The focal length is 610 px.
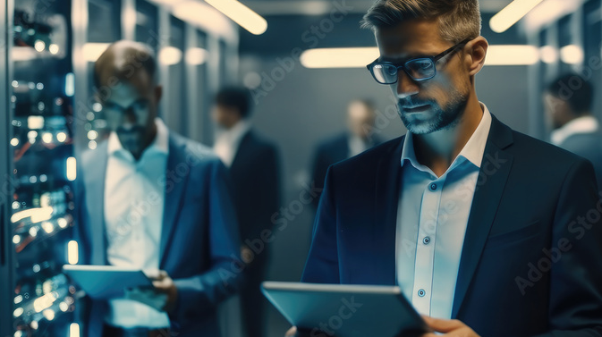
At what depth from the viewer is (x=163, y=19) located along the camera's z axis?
320 cm

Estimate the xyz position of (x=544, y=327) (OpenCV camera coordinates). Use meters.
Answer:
(0.61, 0.40, 1.48)

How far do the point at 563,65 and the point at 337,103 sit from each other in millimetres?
1146

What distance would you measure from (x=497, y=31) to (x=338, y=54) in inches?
30.7

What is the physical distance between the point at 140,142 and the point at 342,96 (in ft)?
3.20

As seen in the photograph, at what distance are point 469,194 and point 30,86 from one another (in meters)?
2.21

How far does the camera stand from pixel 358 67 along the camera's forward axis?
304cm

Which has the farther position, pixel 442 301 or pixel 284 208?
pixel 284 208

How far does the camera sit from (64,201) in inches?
121

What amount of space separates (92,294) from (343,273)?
4.45 feet

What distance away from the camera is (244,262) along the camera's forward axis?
10.2ft

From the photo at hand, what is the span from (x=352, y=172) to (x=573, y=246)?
0.63 metres

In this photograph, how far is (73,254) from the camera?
3.03m

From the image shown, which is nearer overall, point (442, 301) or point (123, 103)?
point (442, 301)

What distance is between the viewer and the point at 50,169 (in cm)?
304

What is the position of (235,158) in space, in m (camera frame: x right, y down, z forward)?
(-0.32, -0.05, 3.11)

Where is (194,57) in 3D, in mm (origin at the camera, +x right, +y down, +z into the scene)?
(-536, -562, 3184)

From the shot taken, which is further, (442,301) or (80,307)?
(80,307)

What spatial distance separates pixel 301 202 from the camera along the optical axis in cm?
308

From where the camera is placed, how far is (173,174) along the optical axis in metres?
2.77

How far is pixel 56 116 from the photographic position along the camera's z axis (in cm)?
302
